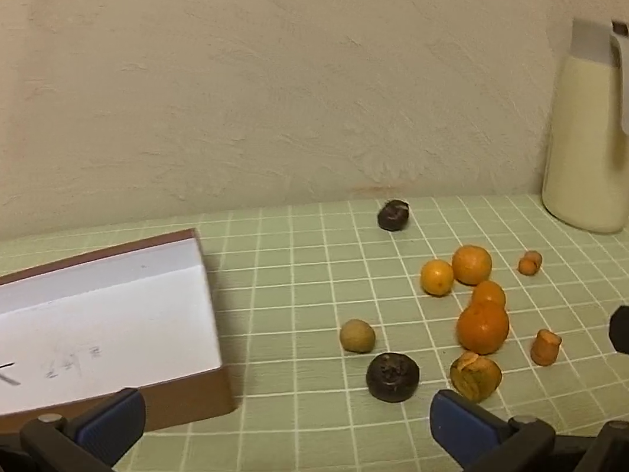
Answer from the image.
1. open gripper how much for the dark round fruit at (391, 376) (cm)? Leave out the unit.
4
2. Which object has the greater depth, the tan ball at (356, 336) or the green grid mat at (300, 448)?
tan ball
